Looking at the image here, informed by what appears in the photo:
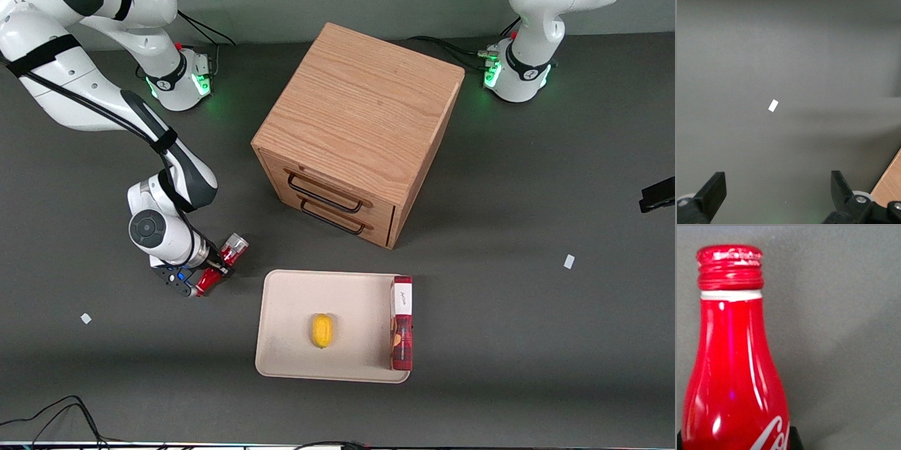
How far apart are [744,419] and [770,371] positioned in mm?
23

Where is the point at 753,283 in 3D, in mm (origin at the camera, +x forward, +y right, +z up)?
(114, -15, 23)

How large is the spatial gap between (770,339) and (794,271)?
39mm

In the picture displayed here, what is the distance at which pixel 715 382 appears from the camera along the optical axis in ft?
0.36

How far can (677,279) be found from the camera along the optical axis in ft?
0.46

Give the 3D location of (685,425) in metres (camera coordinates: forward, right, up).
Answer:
(0.114, -0.046, -0.039)

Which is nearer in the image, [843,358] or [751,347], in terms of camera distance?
[751,347]

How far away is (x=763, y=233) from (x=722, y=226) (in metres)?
0.02

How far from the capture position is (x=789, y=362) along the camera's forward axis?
0.15 metres

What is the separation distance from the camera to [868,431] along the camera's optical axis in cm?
16.8

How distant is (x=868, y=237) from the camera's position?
0.15 metres

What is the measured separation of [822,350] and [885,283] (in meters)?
0.05

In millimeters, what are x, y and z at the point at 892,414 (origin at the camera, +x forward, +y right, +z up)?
(168, 60, -45)

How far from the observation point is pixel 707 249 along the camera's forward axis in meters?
0.11

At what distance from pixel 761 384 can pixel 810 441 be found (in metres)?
0.07

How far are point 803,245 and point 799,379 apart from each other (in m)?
0.07

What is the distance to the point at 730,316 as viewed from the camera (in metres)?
0.11

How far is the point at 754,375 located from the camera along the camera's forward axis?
11.3cm

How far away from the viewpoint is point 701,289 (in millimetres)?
112

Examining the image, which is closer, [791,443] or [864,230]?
[791,443]

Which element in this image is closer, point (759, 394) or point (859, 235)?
point (759, 394)
